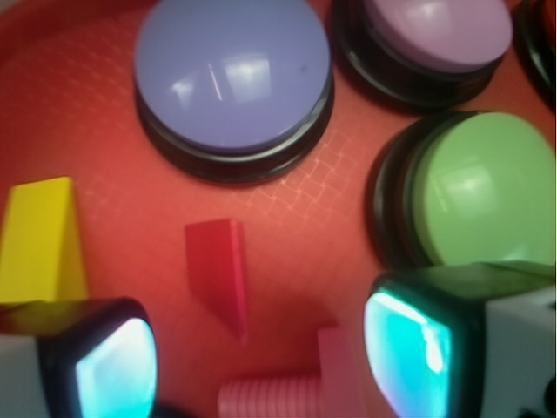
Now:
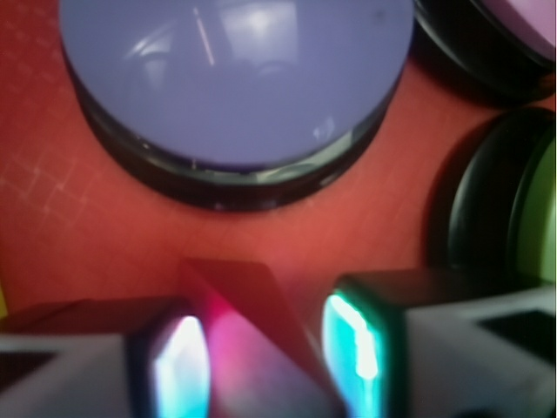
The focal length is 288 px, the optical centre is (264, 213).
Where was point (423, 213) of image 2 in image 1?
[361, 190]
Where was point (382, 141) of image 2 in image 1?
[332, 141]
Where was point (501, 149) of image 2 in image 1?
[408, 144]
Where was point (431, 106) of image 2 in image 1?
[367, 118]
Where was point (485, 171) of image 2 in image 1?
[396, 158]
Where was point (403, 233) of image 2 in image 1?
[347, 203]
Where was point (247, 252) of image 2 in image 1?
[240, 213]
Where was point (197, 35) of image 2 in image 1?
[212, 79]
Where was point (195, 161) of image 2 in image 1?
[209, 145]
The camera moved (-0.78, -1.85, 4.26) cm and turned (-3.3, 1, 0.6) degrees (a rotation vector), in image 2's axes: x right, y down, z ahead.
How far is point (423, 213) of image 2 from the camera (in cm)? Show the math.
In image 1: (361, 190)
Lens distortion: small
With the camera's turn undone = (361, 190) rotated by (3.3, -1, -0.6) degrees = (356, 172)
Disparity in x = 356 - 423 = -67 px
Pixels from centre = 356 - 264 = 92 px
Depth = (focal length * move right - pixels from centre * move ahead) / disparity = (288 * (-0.78) - 92 * 4.26) / (-67) = (-224.64 - 391.92) / (-67) = -616.56 / (-67) = 9.2 cm
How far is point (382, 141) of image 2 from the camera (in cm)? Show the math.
In image 1: (332, 141)
Lens distortion: small
With the camera's turn undone = (332, 141) rotated by (3.3, -1, -0.6) degrees = (327, 123)
Disparity in x = 327 - 382 = -55 px
Pixels from centre = 327 - 264 = 63 px
Depth = (focal length * move right - pixels from centre * move ahead) / disparity = (288 * (-0.78) - 63 * 4.26) / (-55) = (-224.64 - 268.38) / (-55) = -493.02 / (-55) = 9.0 cm
